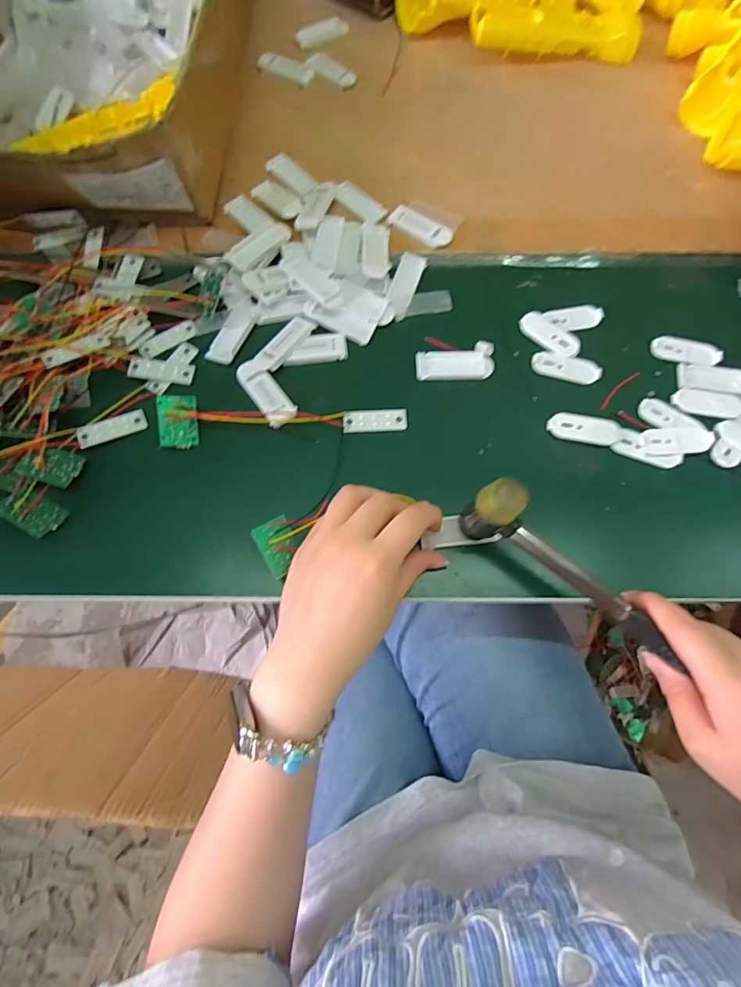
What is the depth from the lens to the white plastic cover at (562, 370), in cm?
36.0
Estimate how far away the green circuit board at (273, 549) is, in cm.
30.9
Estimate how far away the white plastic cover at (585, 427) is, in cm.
34.5
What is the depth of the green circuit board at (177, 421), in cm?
33.5
